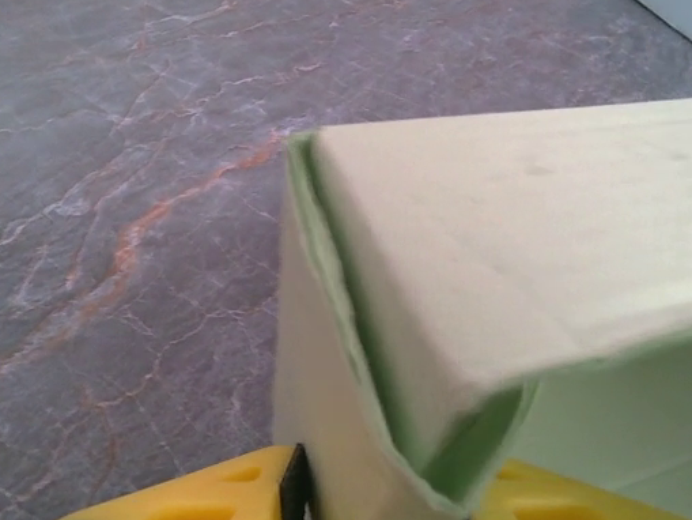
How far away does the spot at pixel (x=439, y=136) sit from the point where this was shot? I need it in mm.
Close to 78 mm.
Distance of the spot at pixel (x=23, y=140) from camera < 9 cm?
no
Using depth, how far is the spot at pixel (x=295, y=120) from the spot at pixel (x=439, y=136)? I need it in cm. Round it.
Close to 15 cm.
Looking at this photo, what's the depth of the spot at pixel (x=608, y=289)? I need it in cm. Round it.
About 6 cm from the camera.
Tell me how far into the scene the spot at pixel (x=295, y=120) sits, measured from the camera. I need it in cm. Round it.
Around 22 cm.
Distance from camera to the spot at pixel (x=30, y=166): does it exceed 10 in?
no
